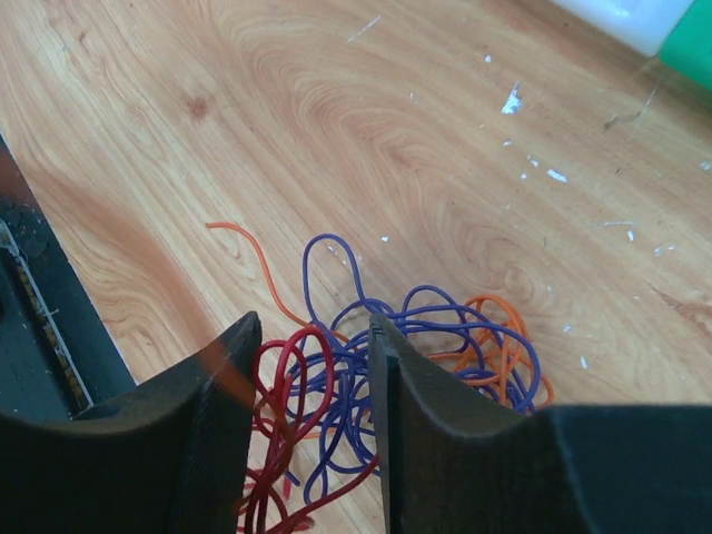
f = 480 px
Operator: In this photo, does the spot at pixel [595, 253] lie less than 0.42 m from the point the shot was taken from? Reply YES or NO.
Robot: YES.
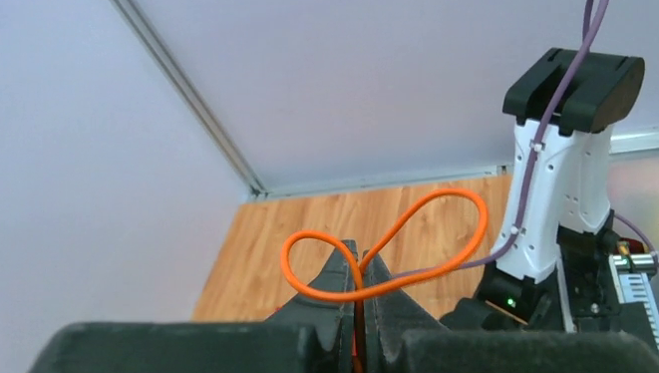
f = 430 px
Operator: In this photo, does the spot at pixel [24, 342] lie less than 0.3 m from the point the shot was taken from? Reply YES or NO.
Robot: NO.
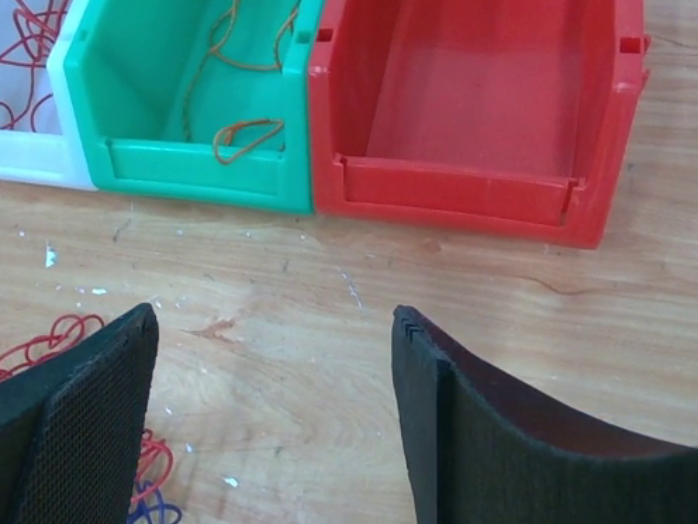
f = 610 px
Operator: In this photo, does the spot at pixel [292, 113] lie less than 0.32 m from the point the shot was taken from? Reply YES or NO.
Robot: YES.
